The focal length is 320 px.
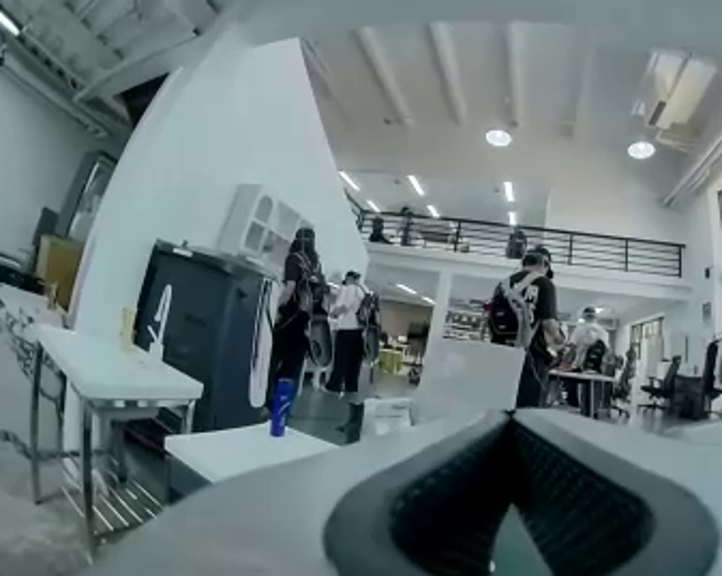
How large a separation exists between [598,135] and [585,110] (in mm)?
747

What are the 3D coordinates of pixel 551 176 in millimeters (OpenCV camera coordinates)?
(3759, -2296, 5511)

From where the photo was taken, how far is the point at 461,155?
252.40 inches

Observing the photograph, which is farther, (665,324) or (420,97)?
(420,97)

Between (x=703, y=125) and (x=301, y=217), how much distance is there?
21.214ft

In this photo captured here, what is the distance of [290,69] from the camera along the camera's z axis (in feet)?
10.601

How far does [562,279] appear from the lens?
5.251 metres

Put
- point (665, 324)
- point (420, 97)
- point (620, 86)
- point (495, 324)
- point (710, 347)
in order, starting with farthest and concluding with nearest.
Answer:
1. point (420, 97)
2. point (665, 324)
3. point (620, 86)
4. point (710, 347)
5. point (495, 324)

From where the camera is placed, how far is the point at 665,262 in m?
4.240

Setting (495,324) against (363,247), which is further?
(363,247)

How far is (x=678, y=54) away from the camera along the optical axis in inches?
82.12

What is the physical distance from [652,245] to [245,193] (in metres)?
6.704

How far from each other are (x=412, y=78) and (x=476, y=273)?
4.286 metres

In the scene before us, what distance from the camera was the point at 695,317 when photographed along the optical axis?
11.886 ft

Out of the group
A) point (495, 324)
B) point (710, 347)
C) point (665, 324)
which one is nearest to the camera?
point (495, 324)

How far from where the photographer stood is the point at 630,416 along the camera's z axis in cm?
379.2

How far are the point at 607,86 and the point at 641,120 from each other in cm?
102.9

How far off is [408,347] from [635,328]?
16.379 feet

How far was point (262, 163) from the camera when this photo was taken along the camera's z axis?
3.282m

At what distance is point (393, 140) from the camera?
719.6cm

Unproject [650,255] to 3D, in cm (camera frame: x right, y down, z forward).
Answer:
(535.8, -48.7, 441.8)

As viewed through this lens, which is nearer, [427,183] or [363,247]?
[363,247]

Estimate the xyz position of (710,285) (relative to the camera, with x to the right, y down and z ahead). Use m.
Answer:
(5.504, 0.173, 3.193)
